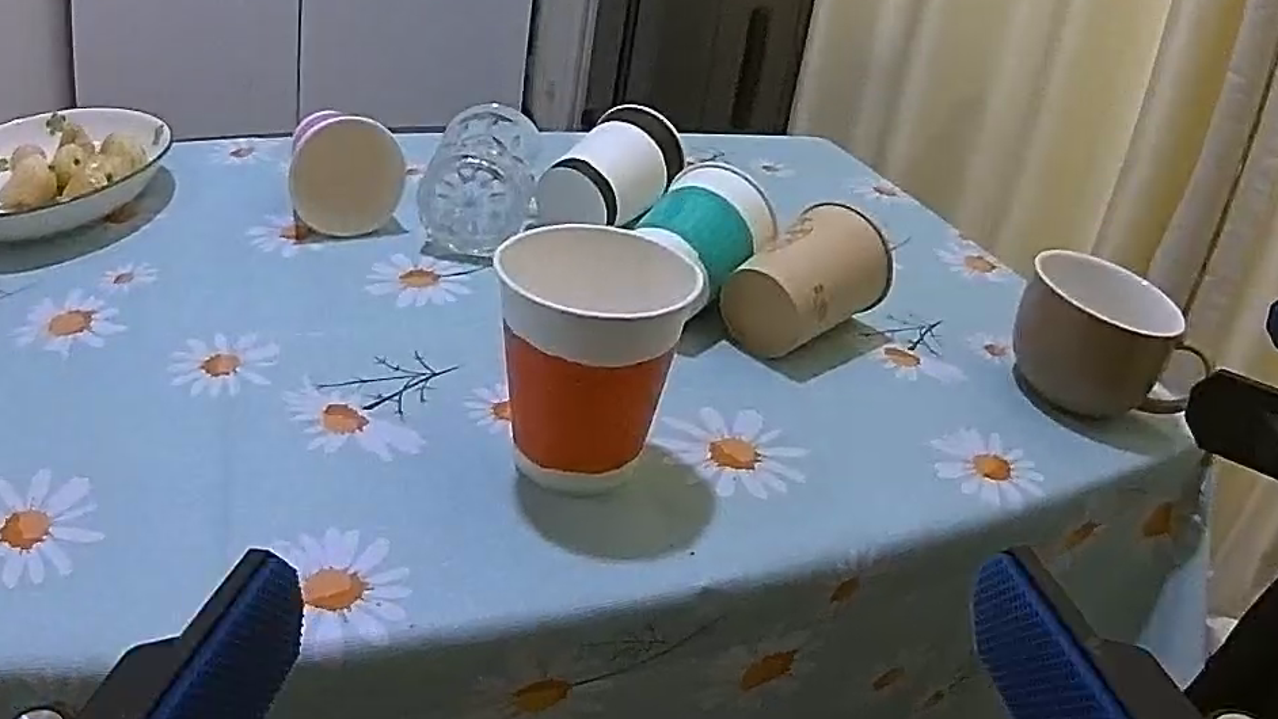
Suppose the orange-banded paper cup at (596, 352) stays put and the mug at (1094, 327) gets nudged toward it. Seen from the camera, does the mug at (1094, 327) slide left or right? Left
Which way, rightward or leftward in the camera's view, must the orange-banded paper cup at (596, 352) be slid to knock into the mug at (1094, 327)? Rightward
